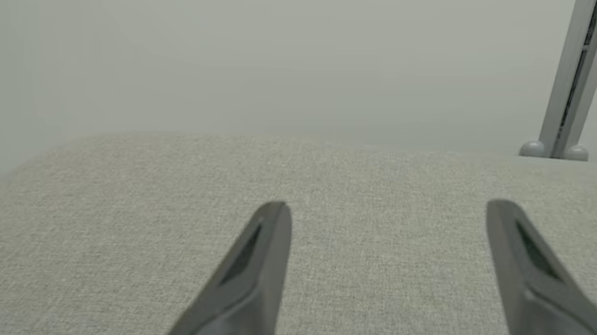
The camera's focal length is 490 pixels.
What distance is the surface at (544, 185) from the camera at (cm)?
37.5 cm.
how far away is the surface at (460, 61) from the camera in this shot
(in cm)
76.0 cm.
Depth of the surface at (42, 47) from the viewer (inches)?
35.1 in.
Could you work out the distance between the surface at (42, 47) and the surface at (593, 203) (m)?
0.868 m.
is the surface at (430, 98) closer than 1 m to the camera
Yes.
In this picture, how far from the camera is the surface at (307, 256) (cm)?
29.5 cm.
